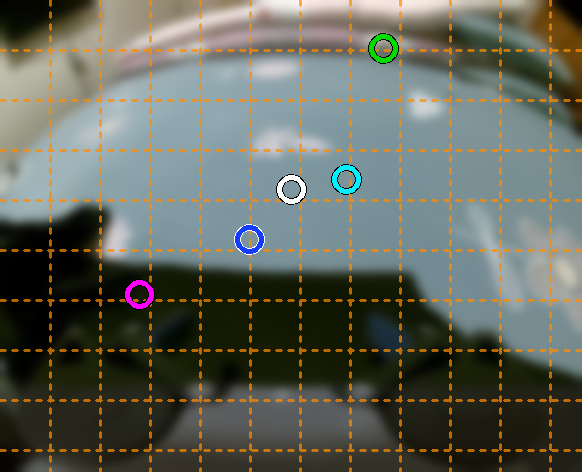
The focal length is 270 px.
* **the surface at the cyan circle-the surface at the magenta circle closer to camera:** the surface at the magenta circle
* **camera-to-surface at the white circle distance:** 12 inches
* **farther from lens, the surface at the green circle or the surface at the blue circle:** the surface at the green circle
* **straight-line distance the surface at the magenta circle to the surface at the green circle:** 34 inches
